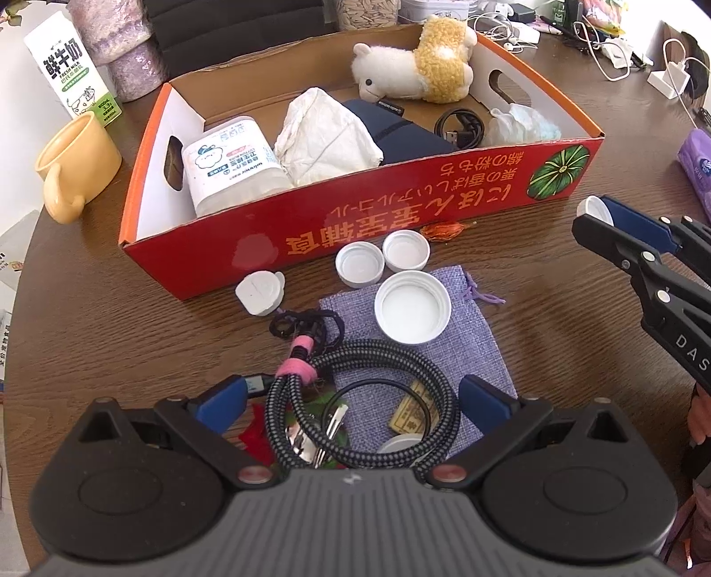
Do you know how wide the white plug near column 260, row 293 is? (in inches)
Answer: 1.2 inches
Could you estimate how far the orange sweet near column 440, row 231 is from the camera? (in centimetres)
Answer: 20.9 centimetres
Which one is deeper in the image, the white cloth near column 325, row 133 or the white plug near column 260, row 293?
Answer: the white cloth
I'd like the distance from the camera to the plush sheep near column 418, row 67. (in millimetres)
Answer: 252 millimetres
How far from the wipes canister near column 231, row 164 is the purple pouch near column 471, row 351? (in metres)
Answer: 0.190 metres
